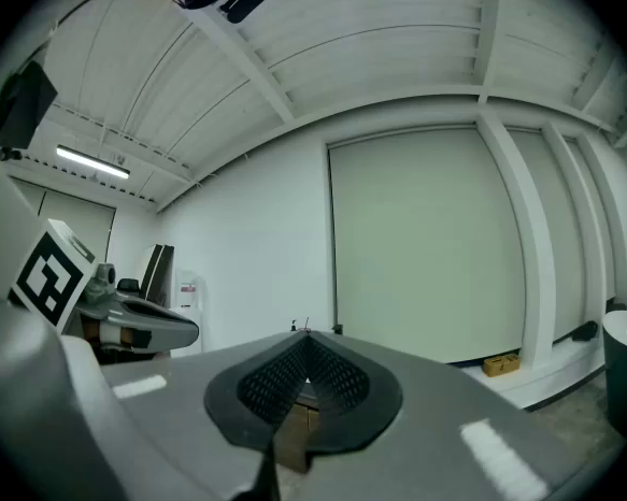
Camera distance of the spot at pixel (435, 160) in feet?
3.5 ft

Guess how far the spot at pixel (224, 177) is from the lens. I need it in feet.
6.1 ft

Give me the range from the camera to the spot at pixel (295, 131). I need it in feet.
4.9 ft

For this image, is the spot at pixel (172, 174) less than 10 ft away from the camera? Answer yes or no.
yes

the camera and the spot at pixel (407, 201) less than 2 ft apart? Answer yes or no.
no

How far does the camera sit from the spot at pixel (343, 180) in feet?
4.5 ft

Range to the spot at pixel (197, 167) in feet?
6.3 ft

